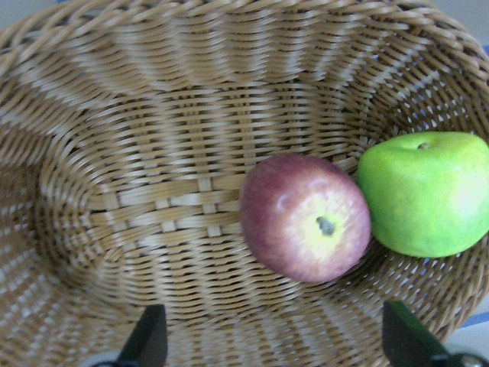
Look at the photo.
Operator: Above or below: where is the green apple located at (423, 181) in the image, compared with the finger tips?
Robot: above
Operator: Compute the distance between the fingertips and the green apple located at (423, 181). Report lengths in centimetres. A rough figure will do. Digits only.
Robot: 10
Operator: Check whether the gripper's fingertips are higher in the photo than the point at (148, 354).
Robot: yes
